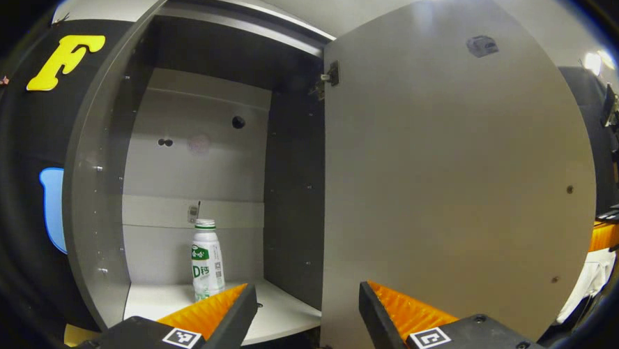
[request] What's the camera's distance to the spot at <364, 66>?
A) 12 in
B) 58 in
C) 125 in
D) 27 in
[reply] A
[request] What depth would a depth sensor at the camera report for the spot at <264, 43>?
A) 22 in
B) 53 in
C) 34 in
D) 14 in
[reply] D
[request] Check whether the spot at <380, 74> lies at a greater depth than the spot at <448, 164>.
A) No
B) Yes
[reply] B
